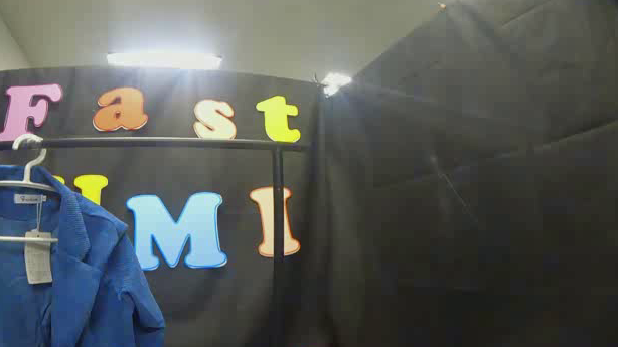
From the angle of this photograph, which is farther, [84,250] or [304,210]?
[304,210]

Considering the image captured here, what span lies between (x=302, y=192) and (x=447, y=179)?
614 millimetres

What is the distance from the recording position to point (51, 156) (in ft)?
2.957

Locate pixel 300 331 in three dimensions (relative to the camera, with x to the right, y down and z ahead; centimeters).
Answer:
(0.4, 66.9, 109.2)

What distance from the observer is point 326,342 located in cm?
110.8

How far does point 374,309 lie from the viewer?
3.289ft

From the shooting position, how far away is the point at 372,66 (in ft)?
4.090

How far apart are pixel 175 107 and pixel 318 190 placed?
28.03 inches

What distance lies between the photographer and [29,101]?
3.007 ft

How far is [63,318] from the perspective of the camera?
321 mm

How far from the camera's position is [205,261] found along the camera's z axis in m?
1.023

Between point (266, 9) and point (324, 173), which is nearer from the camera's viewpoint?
point (324, 173)

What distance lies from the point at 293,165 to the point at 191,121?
46.5 centimetres

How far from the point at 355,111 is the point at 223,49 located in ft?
6.373

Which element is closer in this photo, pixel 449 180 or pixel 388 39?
pixel 449 180

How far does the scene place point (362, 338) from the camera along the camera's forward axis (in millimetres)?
993

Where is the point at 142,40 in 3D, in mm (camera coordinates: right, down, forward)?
(-1324, -1384, 2327)
